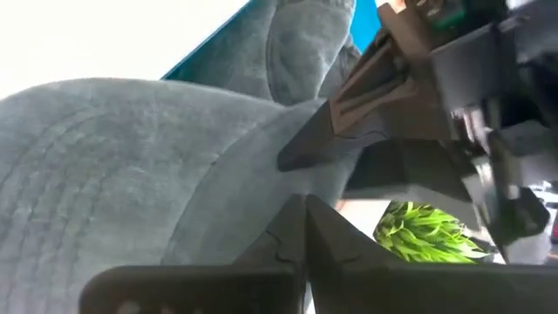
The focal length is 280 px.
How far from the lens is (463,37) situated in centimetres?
8.5

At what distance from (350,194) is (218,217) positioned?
0.063 metres

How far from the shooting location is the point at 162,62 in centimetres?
23.3

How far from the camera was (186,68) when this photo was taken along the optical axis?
0.809 ft

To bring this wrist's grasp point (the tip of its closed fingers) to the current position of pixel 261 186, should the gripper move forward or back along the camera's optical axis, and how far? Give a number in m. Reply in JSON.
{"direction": "forward", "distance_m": 0.024}

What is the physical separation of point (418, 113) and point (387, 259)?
0.198ft

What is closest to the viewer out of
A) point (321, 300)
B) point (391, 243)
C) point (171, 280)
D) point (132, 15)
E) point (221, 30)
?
point (171, 280)

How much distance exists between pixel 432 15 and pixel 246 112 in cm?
9.5

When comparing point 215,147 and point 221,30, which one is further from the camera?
point 221,30

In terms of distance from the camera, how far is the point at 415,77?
3.89 inches

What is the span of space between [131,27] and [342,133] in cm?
19.3

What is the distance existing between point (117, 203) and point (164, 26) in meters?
0.159

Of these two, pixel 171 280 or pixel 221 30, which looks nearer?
pixel 171 280

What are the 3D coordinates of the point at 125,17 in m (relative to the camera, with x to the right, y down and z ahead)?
(-0.116, -0.107, 0.212)

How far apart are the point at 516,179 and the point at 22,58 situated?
0.889 ft

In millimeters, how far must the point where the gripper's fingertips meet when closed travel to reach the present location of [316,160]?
26

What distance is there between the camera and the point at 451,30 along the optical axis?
3.60 inches

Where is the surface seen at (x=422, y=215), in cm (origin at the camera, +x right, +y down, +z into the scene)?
(16.0, 6.3, 31.5)

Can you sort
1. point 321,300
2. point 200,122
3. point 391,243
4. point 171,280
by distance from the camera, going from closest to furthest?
1. point 171,280
2. point 321,300
3. point 200,122
4. point 391,243

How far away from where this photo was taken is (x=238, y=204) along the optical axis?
0.434ft

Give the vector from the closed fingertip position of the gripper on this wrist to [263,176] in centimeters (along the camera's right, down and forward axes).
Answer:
(-1.8, -1.0, 2.6)

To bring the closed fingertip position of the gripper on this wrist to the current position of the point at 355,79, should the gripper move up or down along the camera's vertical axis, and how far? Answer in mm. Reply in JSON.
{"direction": "up", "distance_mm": 52}

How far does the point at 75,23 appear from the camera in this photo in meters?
0.194

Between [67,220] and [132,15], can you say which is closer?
[67,220]

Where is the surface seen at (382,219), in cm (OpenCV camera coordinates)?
(12.4, 7.3, 34.0)

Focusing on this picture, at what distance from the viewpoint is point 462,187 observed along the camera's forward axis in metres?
0.114

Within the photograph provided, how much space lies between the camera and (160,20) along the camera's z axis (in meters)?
0.228
